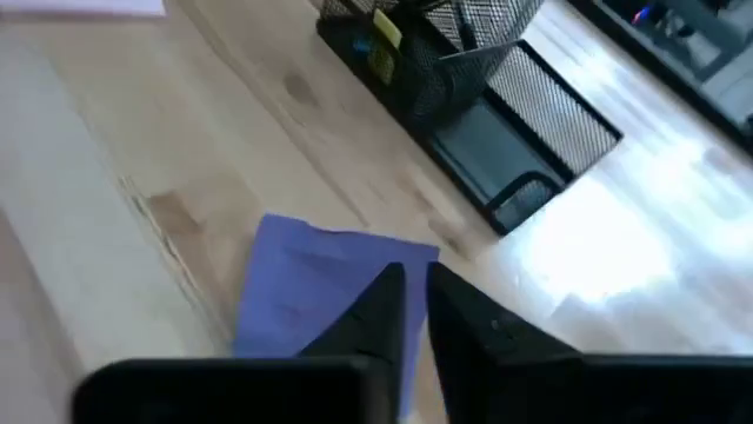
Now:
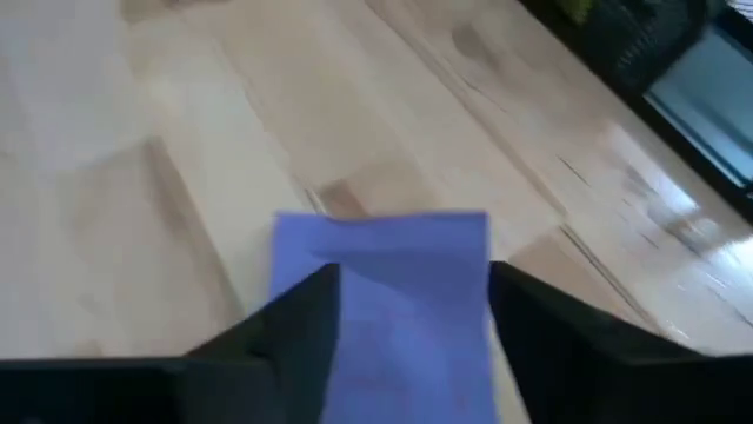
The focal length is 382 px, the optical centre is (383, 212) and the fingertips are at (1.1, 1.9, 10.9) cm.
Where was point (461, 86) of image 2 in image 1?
[290, 122]
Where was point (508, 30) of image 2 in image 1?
[333, 83]
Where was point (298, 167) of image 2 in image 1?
[127, 178]
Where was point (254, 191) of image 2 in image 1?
[77, 196]
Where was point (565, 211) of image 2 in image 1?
[368, 223]
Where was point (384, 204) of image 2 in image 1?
[210, 213]
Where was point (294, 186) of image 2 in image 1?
[122, 194]
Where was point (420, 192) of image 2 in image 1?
[246, 205]
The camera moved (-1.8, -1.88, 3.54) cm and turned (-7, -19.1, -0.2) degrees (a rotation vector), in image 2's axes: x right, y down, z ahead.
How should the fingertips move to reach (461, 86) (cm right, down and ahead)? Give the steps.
Same point in image 1: (290, 122)
Lens distortion: small
Corrected for the turn = (290, 122) rotated by (7, 19.1, 0.2) degrees = (419, 73)
Shift in x = 419 - 461 = -42 px
Pixels from centre = 419 - 383 = 36 px
Depth = (focal length * move right - pixels from centre * move ahead) / shift = (382 * (-1.8) - 36 * 3.54) / (-42) = (-687.6 - 127.44) / (-42) = -815.04 / (-42) = 19.4 cm
Right of the camera = (x - centre x) * depth / focal length = (461 - 383) * 19.4 / 382 = 4.0 cm
Down from the camera = (y - centre y) * depth / focal length = (86 - 212) * 19.4 / 382 = -6.4 cm
Offset = (right, down, depth) - fingertips = (4.0, -6.4, 19.4) - (1.1, 1.9, 10.9) = (2.9, -8.3, 8.5) cm
Between the fingers? no
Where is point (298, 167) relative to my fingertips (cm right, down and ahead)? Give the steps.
Same point in image 1: (127, 178)
Lens distortion: small
Corrected for the turn = (127, 178) rotated by (7, 19.1, 0.2) degrees = (280, 138)
Shift in y = 138 - 167 = -29 px
Pixels from centre = 138 - 212 = -74 px
Depth = (focal length * move down - pixels from centre * move ahead) / shift = (382 * (-1.88) - (-74) * 3.54) / (-29) = (-718.16 - (-261.96)) / (-29) = -456.2 / (-29) = 15.7 cm
Right of the camera = (x - centre x) * depth / focal length = (298 - 383) * 15.7 / 382 = -3.5 cm
Down from the camera = (y - centre y) * depth / focal length = (167 - 212) * 15.7 / 382 = -1.8 cm
Offset = (right, down, depth) - fingertips = (-3.5, -1.8, 15.7) - (1.1, 1.9, 10.9) = (-4.6, -3.7, 4.8) cm
Between the fingers? no
